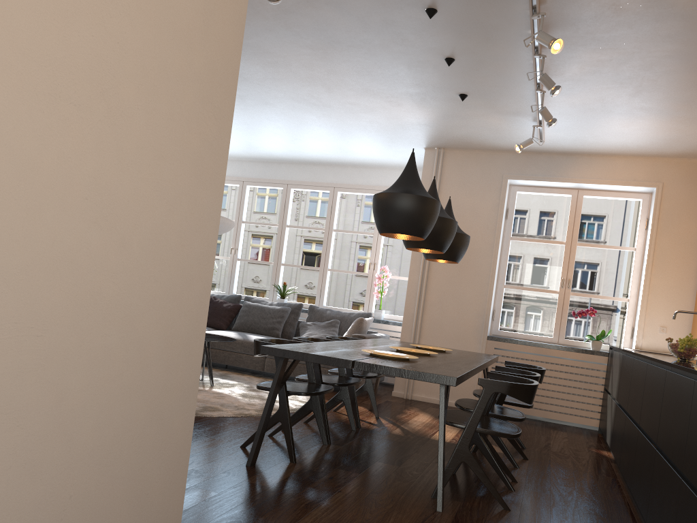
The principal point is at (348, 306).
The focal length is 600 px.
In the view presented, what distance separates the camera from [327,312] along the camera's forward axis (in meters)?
7.37

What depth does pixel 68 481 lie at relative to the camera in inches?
50.0

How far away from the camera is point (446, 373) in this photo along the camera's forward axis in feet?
10.2

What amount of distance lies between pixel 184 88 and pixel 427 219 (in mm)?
2215

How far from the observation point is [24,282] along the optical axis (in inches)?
43.4

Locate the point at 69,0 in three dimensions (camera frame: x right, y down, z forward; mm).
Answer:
(-518, -568, 1117)

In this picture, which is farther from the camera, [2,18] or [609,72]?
[609,72]

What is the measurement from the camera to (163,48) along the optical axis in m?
1.38

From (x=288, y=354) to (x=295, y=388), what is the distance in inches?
21.1

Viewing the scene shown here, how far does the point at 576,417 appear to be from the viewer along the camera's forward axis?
6102 millimetres

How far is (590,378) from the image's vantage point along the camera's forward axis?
6.07m

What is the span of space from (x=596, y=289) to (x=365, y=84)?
52.6m

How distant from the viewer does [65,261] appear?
1.19m

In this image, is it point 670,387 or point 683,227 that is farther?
point 683,227

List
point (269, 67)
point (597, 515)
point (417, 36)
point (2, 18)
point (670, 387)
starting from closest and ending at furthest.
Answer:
1. point (2, 18)
2. point (670, 387)
3. point (597, 515)
4. point (417, 36)
5. point (269, 67)

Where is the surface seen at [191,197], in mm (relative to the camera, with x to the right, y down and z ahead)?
(-406, -282, 1558)

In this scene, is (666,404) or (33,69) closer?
(33,69)

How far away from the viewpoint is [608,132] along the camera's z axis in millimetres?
5404

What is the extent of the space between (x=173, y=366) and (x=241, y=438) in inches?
97.4

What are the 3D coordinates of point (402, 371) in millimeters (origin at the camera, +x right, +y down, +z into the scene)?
(275, 329, 3062)

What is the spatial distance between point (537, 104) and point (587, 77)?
58 cm

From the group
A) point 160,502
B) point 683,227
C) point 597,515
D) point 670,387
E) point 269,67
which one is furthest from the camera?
point 683,227

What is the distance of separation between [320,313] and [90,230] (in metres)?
6.14
